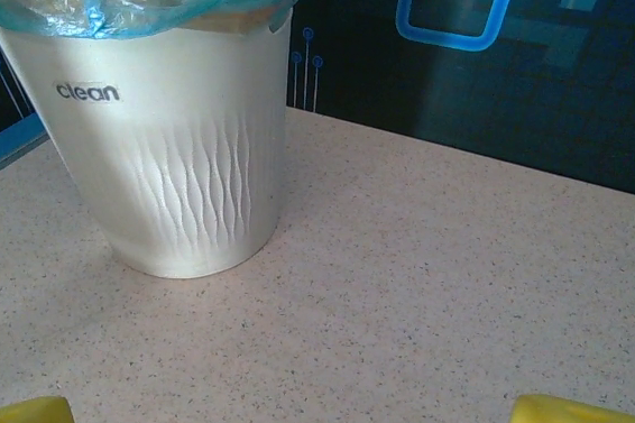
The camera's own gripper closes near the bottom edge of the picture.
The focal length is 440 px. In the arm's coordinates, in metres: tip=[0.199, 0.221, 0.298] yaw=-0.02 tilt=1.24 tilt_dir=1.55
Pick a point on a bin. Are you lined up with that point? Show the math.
Bin: pixel (180, 150)
Where the gripper would land if lowered straight down: below the picture
Error right in the picture ~ -0.087 m
Error up in the picture ~ 0.275 m
Picture right, in the arm's axes = (cos(yaw), sin(yaw)) = (cos(-0.02), sin(-0.02)) = (1.000, -0.020)
Picture up, in the arm's axes = (-sin(yaw), cos(yaw)) = (0.020, 1.000)
Move = error right * picture right + error up * picture up = -0.087 * (1.000, -0.020) + 0.275 * (0.020, 1.000) = (-0.081, 0.277) m
Goal = tip + move = (0.199, 0.221) + (-0.081, 0.277) = (0.118, 0.498) m
Distance to move = sqrt((-0.081)**2 + 0.277**2) = 0.289 m
Lined up (within 0.02 m)? 0.289 >= 0.02, so no
